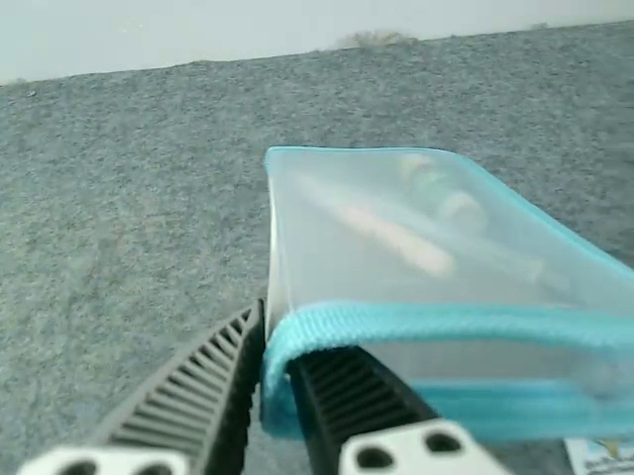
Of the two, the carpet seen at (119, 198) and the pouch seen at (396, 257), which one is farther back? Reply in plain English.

Between the carpet seen at (119, 198) and the pouch seen at (396, 257), the greater distance from the camera belongs to the carpet.

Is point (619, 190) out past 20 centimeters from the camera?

Yes.

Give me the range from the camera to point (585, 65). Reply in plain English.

From the lens, point (585, 65) is about 32.7 centimeters away.

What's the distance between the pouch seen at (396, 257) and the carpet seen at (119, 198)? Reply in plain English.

The carpet seen at (119, 198) lies at a distance from the pouch seen at (396, 257) of about 17.8 centimeters.

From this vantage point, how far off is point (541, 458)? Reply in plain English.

The depth of point (541, 458) is 17.6 centimeters.

